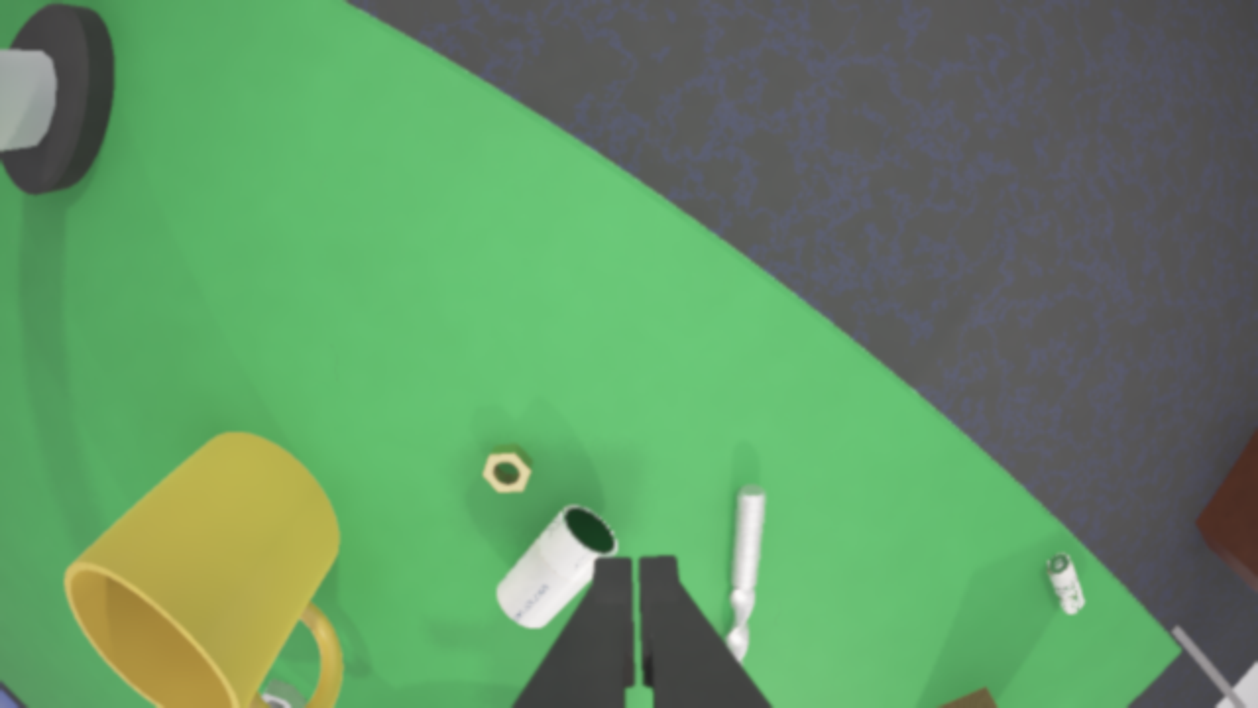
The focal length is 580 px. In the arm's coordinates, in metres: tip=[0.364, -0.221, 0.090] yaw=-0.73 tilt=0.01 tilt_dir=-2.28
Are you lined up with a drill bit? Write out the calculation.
Drill bit: at (745, 563)
Spot straight below the gripper: (630, 396)
Gap right in the image ~ 0.046 m
Gap up in the image ~ -0.072 m
Image right, in the arm's axes = (cos(yaw), sin(yaw)) = (cos(-0.73), sin(-0.73)) = (0.745, -0.667)
Image up, in the arm's axes = (-sin(yaw), cos(yaw)) = (0.667, 0.745)
Move = gap right * image right + gap up * image up = 0.046 * (0.745, -0.667) + (-0.072) * (0.667, 0.745) = (-0.014, -0.084) m
Goal = tip + move = (0.364, -0.221) + (-0.014, -0.084) = (0.350, -0.305) m
Length of the move = sqrt((-0.014)**2 + (-0.084)**2) = 0.085 m
Lined up (within 0.02 m)? 0.085 >= 0.02, so no
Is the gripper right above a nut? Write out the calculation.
Nut: at (502, 476)
Spot straight below the gripper: (630, 396)
Gap right in the image ~ -0.050 m
Gap up in the image ~ -0.031 m
Image right, in the arm's axes = (cos(yaw), sin(yaw)) = (cos(-0.73), sin(-0.73)) = (0.745, -0.667)
Image up, in the arm's axes = (-sin(yaw), cos(yaw)) = (0.667, 0.745)
Move = gap right * image right + gap up * image up = -0.050 * (0.745, -0.667) + (-0.031) * (0.667, 0.745) = (-0.058, 0.010) m
Goal = tip + move = (0.364, -0.221) + (-0.058, 0.010) = (0.306, -0.211) m
Length of the move = sqrt((-0.058)**2 + 0.010**2) = 0.059 m
Lined up (within 0.02 m)? 0.059 >= 0.02, so no
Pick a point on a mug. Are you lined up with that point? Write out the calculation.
Mug: at (213, 579)
Spot straight below the gripper: (630, 396)
Gap right in the image ~ -0.140 m
Gap up in the image ~ -0.033 m
Image right, in the arm's axes = (cos(yaw), sin(yaw)) = (cos(-0.73), sin(-0.73)) = (0.745, -0.667)
Image up, in the arm's axes = (-sin(yaw), cos(yaw)) = (0.667, 0.745)
Move = gap right * image right + gap up * image up = -0.140 * (0.745, -0.667) + (-0.033) * (0.667, 0.745) = (-0.126, 0.069) m
Goal = tip + move = (0.364, -0.221) + (-0.126, 0.069) = (0.238, -0.152) m
Length of the move = sqrt((-0.126)**2 + 0.069**2) = 0.144 m
Lined up (within 0.02 m)? 0.144 >= 0.02, so no
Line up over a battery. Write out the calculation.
Battery: at (555, 567)
Spot straight below the gripper: (630, 396)
Gap right in the image ~ -0.029 m
Gap up in the image ~ -0.059 m
Image right, in the arm's axes = (cos(yaw), sin(yaw)) = (cos(-0.73), sin(-0.73)) = (0.745, -0.667)
Image up, in the arm's axes = (-sin(yaw), cos(yaw)) = (0.667, 0.745)
Move = gap right * image right + gap up * image up = -0.029 * (0.745, -0.667) + (-0.059) * (0.667, 0.745) = (-0.061, -0.025) m
Goal = tip + move = (0.364, -0.221) + (-0.061, -0.025) = (0.303, -0.246) m
Length of the move = sqrt((-0.061)**2 + (-0.025)**2) = 0.066 m
Already lined up (within 0.02 m)? 0.066 >= 0.02, so no
